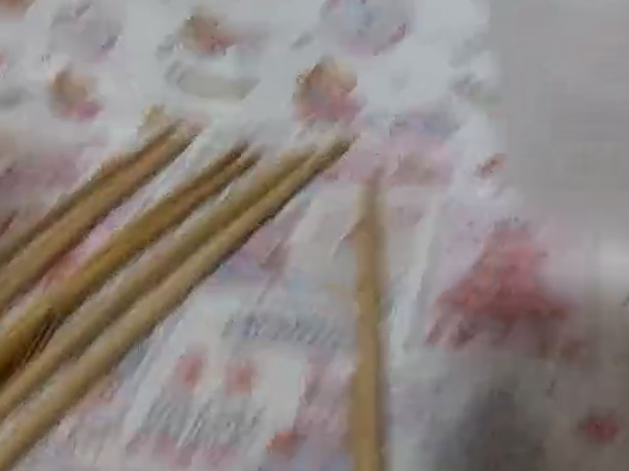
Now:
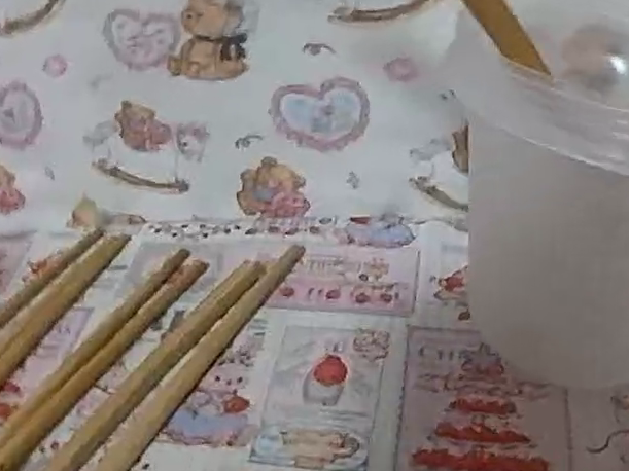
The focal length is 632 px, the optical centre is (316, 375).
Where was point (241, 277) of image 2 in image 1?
[289, 160]
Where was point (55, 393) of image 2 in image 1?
[107, 254]
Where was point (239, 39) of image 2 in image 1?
out of view
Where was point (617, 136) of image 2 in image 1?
out of view
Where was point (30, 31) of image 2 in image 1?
out of view
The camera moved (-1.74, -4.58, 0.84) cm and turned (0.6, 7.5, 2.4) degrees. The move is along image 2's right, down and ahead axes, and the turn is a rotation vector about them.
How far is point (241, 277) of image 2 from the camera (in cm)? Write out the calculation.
Match in image 1: (289, 160)
Lens distortion: too large to triangulate
Depth by eye ≈ 23.6 cm
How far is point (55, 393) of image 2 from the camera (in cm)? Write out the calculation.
Match in image 1: (107, 254)
Lens distortion: too large to triangulate
Depth by eye ≈ 20.8 cm
